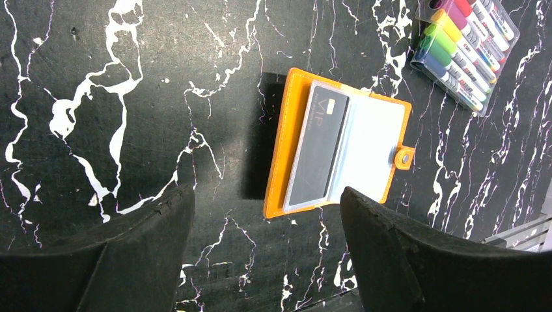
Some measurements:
> How far is the card holder at x=355, y=158 laterally from where the fingertips are? (in cm)
7.6 right
> Hey, is the black credit card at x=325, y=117 within 10 centimetres of your fingertips right now? Return a boolean.
True
> Tell the distance of the fingers tips to the marker pack at x=470, y=34. (in cm) Digits only.
27.5
> How much reach is still needed along the approach axis to get level with the card holder at x=355, y=158? (in cm) Digits only.
7.5
